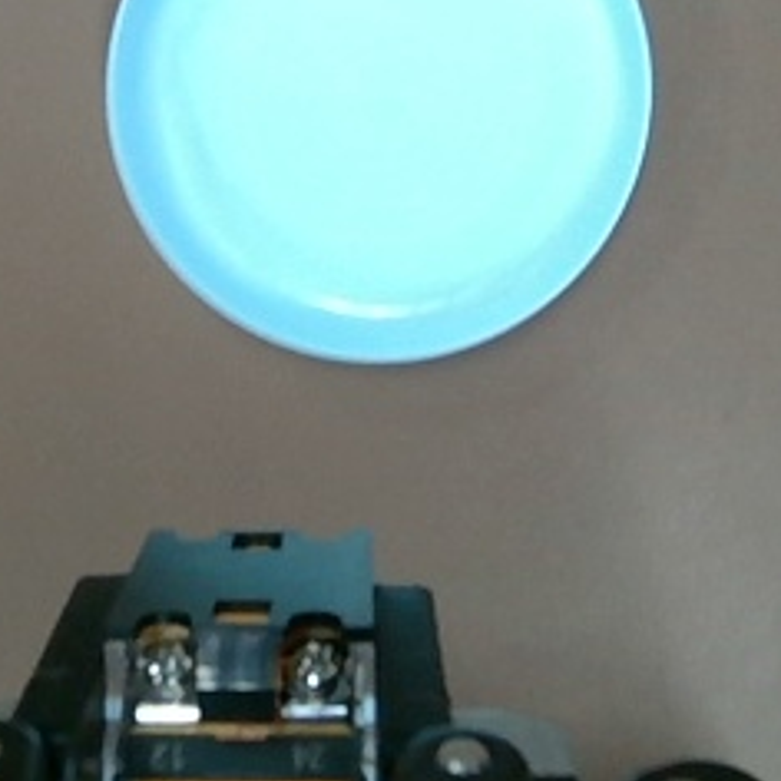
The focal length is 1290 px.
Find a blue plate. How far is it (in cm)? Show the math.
Location: (382, 84)
Endpoints: (107, 89), (650, 89)
Size in the image = 650 - 107 = 543 px
True size ~ 18.6 cm
Distance = focal length * true size / size in the image = 1290 * 18.6 / 543 = 44.2 cm
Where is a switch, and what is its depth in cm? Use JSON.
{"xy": [246, 693], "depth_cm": 13.9}
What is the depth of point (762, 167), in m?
0.450
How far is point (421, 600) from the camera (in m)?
0.155
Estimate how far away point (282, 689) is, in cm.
14.0
